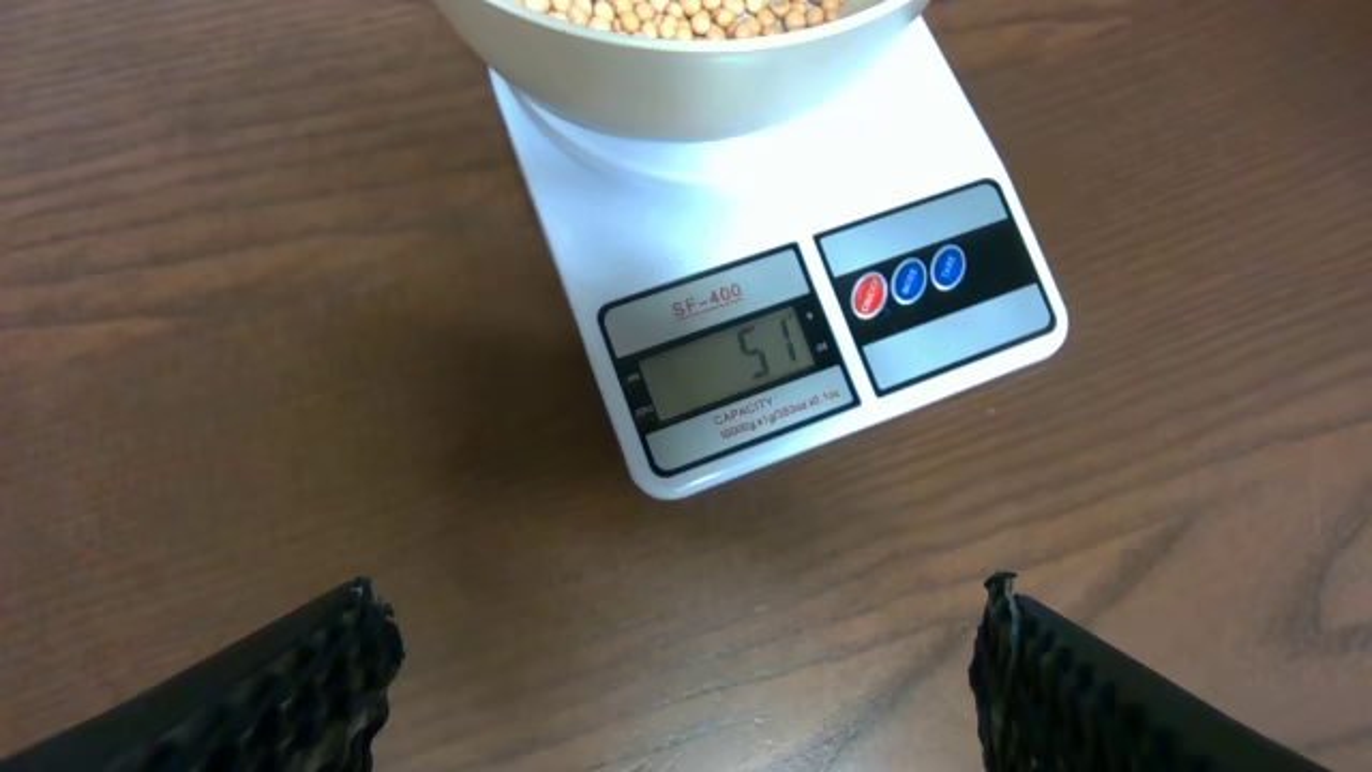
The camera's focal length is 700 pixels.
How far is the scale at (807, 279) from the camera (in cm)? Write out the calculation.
Physical span ≈ 15.1 cm
Opposite edges: (567, 294), (989, 139)
Span in pixels = √((989 - 567)² + (294 - 139)²) = 450 px
Distance = focal length · physical span / span in pixels = 700 · 15.1 / 450 = 23.5 cm
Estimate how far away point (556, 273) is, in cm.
23.7
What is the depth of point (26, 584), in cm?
20.3
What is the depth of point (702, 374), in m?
0.214
